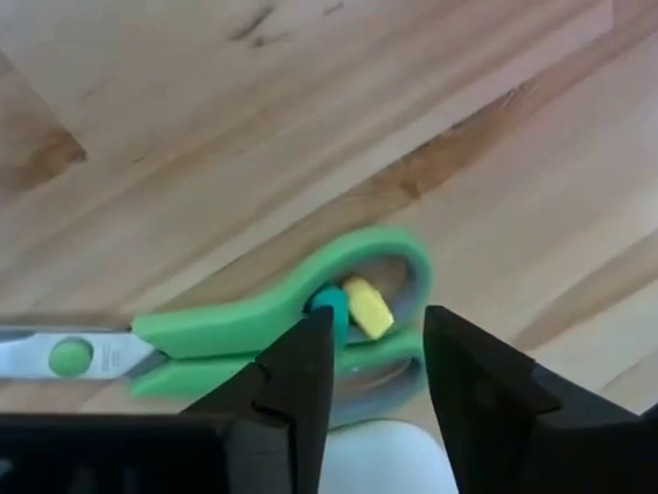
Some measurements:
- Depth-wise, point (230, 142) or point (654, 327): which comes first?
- Point (230, 142)
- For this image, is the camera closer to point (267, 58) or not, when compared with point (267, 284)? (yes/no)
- Yes
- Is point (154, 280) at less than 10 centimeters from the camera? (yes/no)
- No
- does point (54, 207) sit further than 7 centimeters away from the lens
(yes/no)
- Yes
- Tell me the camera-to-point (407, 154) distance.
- 13.9 centimeters
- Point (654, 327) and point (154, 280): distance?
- 24.6 centimeters
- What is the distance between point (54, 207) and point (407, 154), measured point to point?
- 10.1 centimeters
